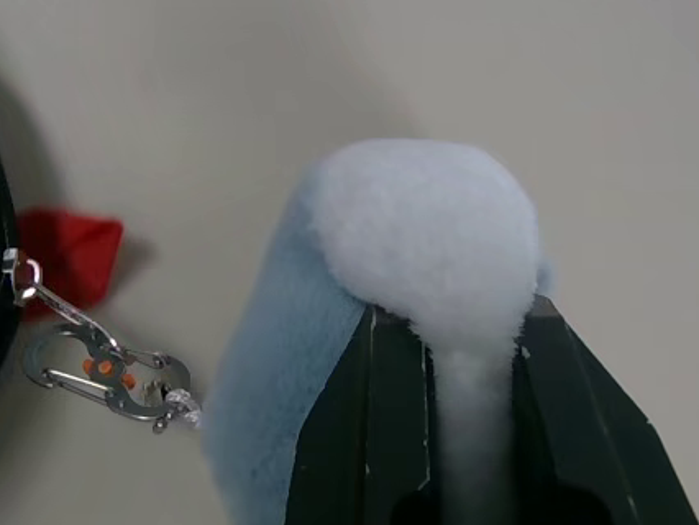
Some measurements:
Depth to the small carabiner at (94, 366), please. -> Depth: 145 mm.
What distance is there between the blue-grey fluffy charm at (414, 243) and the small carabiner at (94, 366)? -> Best guess: 93 mm.
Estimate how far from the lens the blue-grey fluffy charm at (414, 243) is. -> 84 mm.
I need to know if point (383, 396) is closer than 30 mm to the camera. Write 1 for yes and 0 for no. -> 0
